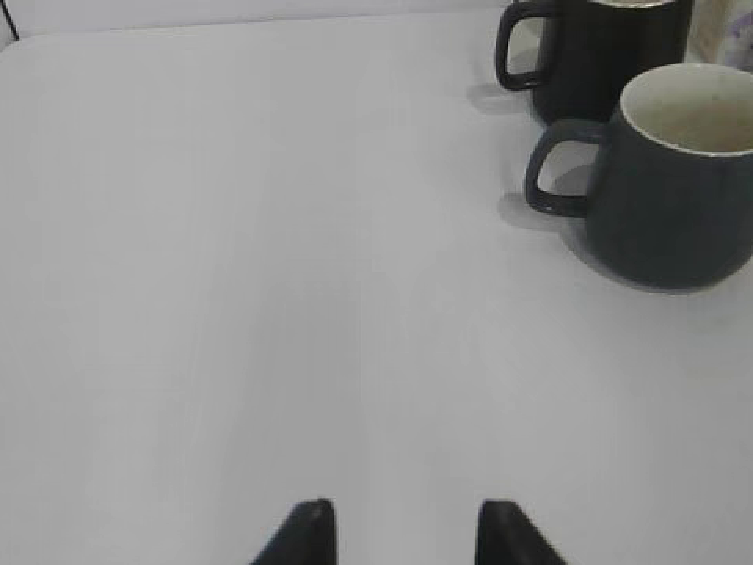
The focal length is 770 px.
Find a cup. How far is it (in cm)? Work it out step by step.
Pixel: (705, 179)
Opposite edges: (629, 277), (681, 65)
Size in the image = sqrt((681 - 629)^2 + (277 - 65)^2) = 218 px
Physical size: about 10.7 cm
Distance = focal length * physical size / size in the image = 770 * 10.7 / 218 = 37.8 cm
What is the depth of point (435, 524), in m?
0.311
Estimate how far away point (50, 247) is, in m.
0.435
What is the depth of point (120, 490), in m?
0.328
